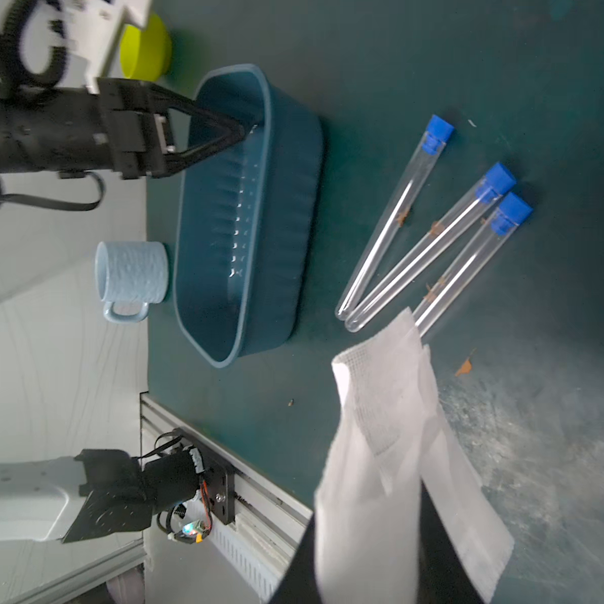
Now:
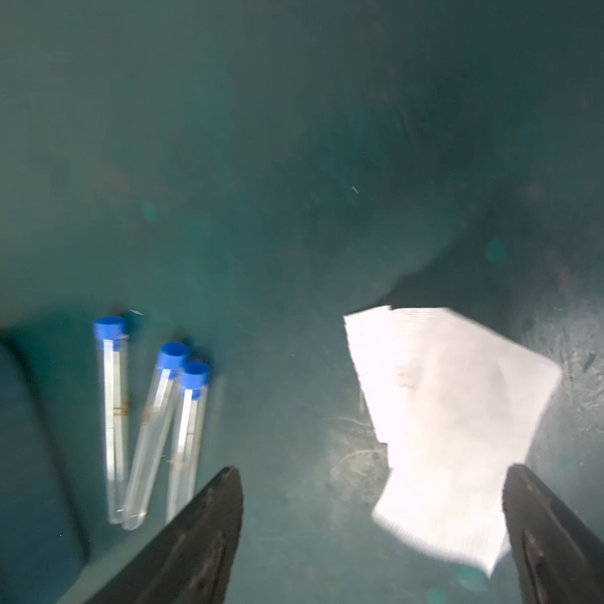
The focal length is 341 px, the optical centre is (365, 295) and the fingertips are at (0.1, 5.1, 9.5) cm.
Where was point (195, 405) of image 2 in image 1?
[495, 241]
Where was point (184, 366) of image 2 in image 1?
[513, 191]
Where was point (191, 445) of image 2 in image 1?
[459, 282]
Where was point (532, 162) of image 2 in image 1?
out of view
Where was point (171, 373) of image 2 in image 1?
[490, 194]
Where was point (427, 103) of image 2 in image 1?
out of view
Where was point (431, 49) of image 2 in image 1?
out of view
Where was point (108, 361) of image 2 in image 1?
[420, 162]
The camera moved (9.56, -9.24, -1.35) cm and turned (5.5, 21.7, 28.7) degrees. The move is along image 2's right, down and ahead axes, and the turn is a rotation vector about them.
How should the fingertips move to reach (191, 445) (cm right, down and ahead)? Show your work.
Match in image 1: (459, 282)
Lens distortion: small, but non-square pixels can throw off triangulation
Depth ≈ 24.8 cm
Right of the camera ≈ -12.7 cm
Down from the camera ≈ 10.2 cm
From the fingertips = (right, down, depth) − fingertips = (-12.7, 10.2, 24.8) − (0.1, 5.1, 9.5) = (-12.8, 5.1, 15.3) cm
Between the fingers? no
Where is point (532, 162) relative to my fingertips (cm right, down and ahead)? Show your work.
Match in image 1: out of view, so can't triangulate
Depth ≈ 15.2 cm
Right of the camera ≈ 7.4 cm
Down from the camera ≈ -5.5 cm
From the fingertips = (right, down, depth) − fingertips = (7.4, -5.5, 15.2) − (0.1, 5.1, 9.5) = (7.3, -10.6, 5.7) cm
Between the fingers? no
